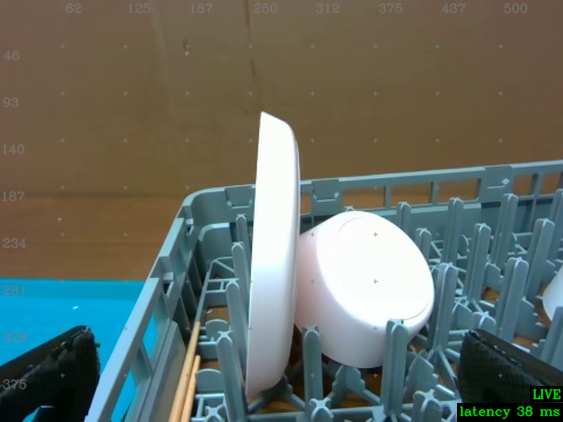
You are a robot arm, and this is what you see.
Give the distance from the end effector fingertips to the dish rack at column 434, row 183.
Approx. 35.0 cm.
